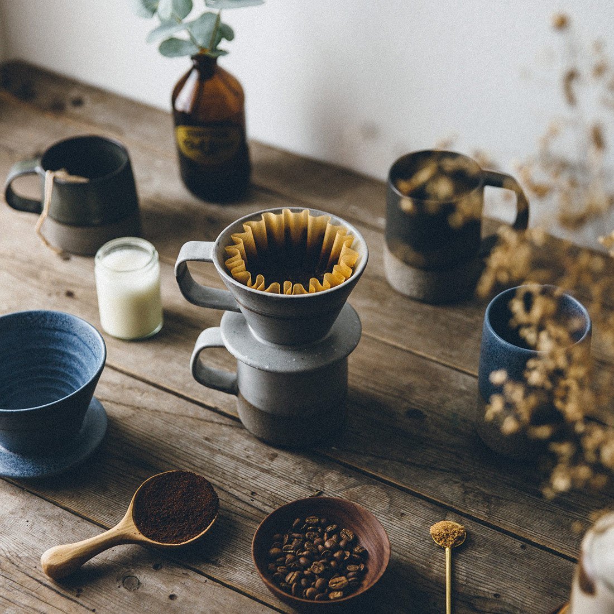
**i wonder if the wooden bowl at [337, 516] is wider than 7 cm
Answer in JSON.**
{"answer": true}

**Width across the amber glass bottle, please. Measure in cm. A rough figure will do. Answer in JSON.**
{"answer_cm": 7}

**Compared to 10 cm, is the blue ceramic mug at [516, 363] wider? Answer in JSON.**
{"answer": false}

**I need the length of the blue ceramic mug at [516, 363]. Measure in cm. A rough figure will do. Answer in JSON.**
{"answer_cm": 13}

**please estimate depth for the blue ceramic mug at [516, 363]
Measure in cm. A rough figure will do. Answer in JSON.**
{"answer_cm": 90}

